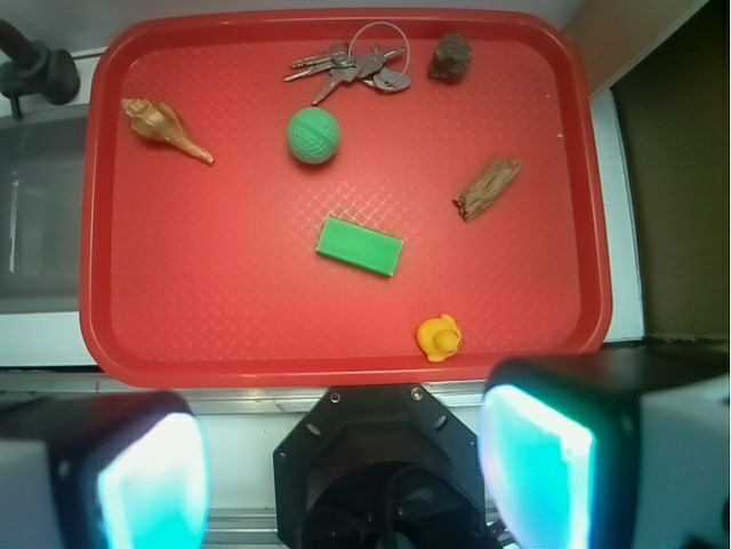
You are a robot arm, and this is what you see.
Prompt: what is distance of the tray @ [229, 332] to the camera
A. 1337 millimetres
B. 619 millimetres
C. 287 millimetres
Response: C

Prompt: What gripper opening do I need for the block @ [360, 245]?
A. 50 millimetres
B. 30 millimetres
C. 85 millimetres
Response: B

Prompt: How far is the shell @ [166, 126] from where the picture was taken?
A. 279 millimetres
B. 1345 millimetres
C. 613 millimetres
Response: A

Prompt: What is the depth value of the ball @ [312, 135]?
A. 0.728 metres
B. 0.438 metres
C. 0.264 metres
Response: C

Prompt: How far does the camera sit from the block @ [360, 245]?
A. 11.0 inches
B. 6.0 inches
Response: A

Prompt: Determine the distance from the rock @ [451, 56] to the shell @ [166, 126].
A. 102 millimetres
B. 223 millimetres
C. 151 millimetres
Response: B

